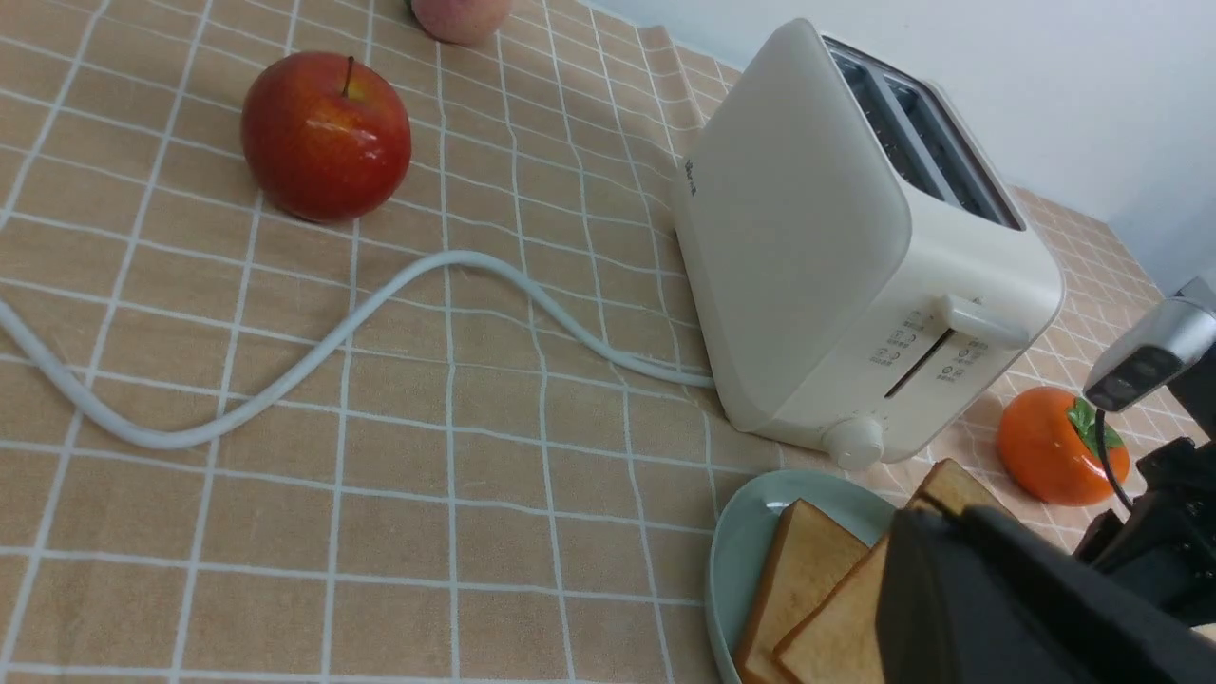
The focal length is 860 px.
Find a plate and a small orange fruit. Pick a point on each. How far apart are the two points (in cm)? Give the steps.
Plate: at (751, 533), depth ~ 44.1 cm
Small orange fruit: at (1054, 446), depth ~ 56.4 cm
Difference across the image ~ 21.9 cm
Depth difference = 56.4 - 44.1 = 12.3 cm
Total distance = sqrt(difference across the image**2 + depth difference**2) = sqrt(21.9**2 + 12.3**2) = 25.1 cm
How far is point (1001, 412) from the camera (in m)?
0.652
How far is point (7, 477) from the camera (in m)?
0.284
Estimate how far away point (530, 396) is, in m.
0.429
